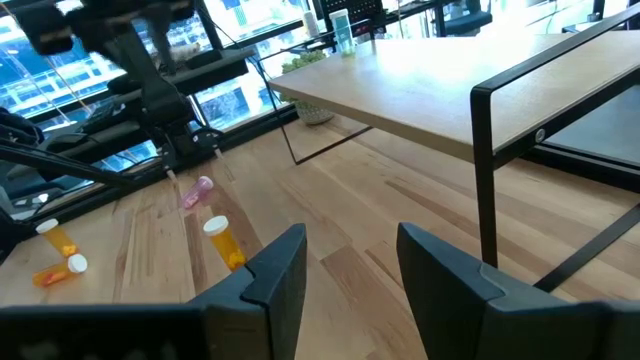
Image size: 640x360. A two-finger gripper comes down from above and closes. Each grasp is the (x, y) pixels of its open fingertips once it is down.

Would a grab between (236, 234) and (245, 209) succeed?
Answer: No

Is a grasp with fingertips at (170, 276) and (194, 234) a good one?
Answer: No

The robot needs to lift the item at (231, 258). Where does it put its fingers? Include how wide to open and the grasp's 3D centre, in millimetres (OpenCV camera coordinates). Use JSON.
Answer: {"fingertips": [[207, 256], [245, 233]], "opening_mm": 47, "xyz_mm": [-112, 72, 362]}

